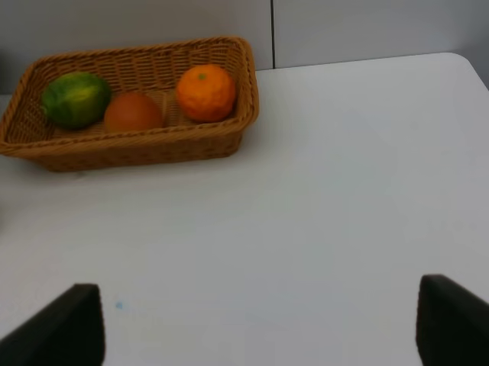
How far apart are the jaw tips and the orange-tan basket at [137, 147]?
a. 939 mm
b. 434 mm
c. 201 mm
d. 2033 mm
b

